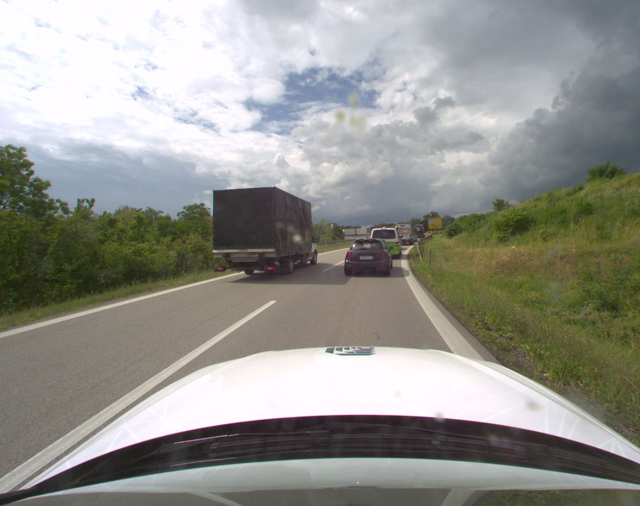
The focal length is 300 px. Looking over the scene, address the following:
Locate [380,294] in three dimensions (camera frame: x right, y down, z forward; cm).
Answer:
(159, 104, 768)

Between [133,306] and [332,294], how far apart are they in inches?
183

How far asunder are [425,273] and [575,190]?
26.6 m

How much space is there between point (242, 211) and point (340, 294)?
15.4ft

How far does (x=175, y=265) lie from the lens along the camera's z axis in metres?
19.7

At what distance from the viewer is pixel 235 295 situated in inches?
330

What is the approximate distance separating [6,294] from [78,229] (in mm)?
4032

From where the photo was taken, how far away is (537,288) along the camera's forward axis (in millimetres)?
7875

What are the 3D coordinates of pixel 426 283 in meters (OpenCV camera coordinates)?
(3.43, 0.94, 9.37)

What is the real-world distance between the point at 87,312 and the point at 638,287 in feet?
38.1

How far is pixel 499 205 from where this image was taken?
67.3m

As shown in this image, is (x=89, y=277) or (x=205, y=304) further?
(x=89, y=277)

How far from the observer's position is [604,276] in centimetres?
679

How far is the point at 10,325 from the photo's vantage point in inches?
237

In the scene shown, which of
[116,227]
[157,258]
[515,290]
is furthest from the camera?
[116,227]

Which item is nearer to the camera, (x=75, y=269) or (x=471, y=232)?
(x=75, y=269)

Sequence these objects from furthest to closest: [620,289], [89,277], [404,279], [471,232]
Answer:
[471,232] → [89,277] → [404,279] → [620,289]

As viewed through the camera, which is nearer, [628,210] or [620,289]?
[620,289]

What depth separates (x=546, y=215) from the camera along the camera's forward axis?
19.3 m

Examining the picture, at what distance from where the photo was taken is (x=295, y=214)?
12.7 metres

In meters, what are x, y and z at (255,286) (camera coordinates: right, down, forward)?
(-1.96, 1.00, 9.69)

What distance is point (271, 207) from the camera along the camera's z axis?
402 inches

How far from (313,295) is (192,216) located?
70.9 meters
